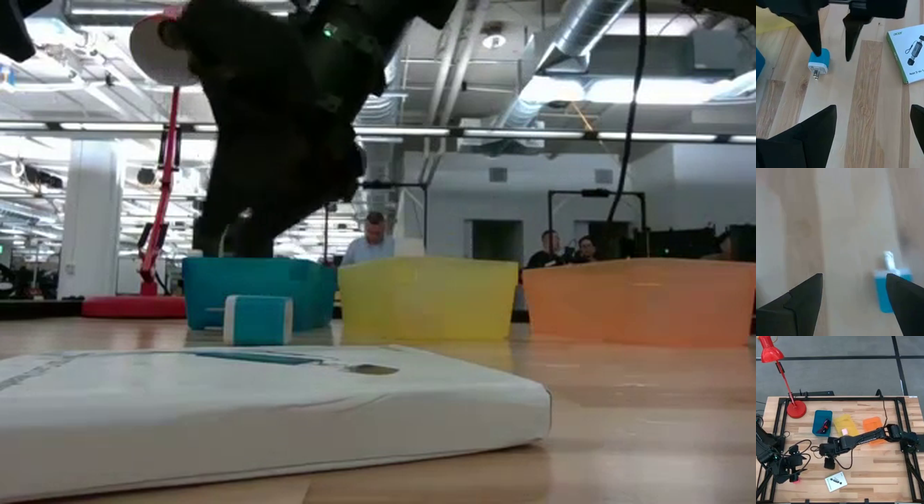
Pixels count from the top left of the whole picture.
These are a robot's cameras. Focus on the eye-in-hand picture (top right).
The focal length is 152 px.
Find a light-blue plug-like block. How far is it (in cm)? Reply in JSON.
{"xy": [819, 62], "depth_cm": 27.1}
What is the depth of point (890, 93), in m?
0.285
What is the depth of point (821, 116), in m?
0.083
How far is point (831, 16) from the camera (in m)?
0.352
